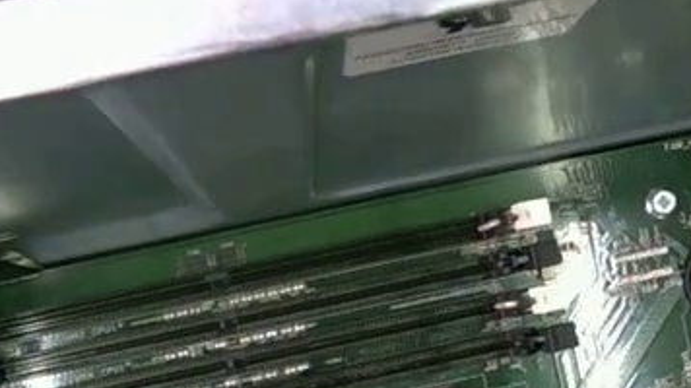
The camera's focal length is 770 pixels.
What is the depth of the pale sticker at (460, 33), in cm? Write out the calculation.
True span ≈ 3.0 cm
Endpoints: (345, 57), (590, 8)
Apparent span = √((590 − 345)² + (57 − 8)²) = 250 px
Depth = focal length × true span ÷ apparent span = 770 × 3.0 ÷ 250 = 9.2 cm
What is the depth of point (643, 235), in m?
0.20
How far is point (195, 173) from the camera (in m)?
0.14
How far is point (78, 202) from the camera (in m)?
0.14
